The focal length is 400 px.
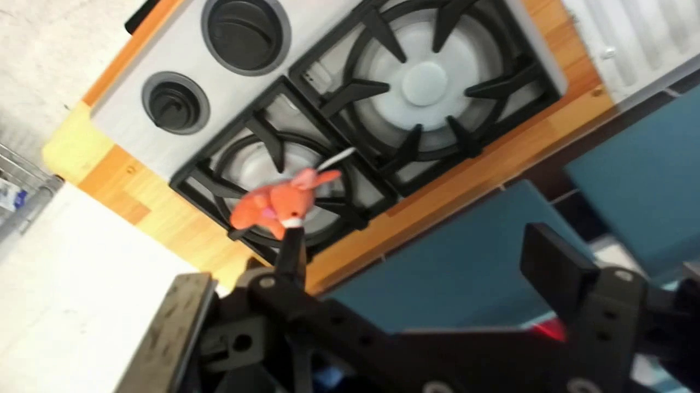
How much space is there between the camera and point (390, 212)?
0.36 metres

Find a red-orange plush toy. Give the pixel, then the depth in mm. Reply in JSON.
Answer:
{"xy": [279, 202], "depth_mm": 290}

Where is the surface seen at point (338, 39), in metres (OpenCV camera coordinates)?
(-0.007, -0.102, 0.261)

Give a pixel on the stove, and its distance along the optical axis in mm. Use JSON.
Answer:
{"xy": [423, 85], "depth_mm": 274}

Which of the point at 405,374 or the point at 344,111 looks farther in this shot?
the point at 344,111

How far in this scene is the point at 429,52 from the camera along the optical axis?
0.26 m

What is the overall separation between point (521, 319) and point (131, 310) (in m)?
1.33

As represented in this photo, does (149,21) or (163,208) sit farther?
(163,208)

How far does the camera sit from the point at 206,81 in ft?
0.94

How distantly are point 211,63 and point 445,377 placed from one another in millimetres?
270

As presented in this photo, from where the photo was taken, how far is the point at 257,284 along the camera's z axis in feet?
0.36

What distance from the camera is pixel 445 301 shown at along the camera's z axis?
280mm

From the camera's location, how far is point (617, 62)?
286 mm

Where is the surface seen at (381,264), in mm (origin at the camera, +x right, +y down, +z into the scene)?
(27, 56, 331)

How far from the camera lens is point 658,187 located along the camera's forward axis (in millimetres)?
231

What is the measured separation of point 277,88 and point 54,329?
151.4 centimetres

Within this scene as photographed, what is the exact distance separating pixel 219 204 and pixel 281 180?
0.191 ft

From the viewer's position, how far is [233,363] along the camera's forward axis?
0.321 feet

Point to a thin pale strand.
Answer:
[337,159]

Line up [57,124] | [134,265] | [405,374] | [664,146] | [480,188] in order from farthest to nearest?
[134,265] → [57,124] → [480,188] → [664,146] → [405,374]
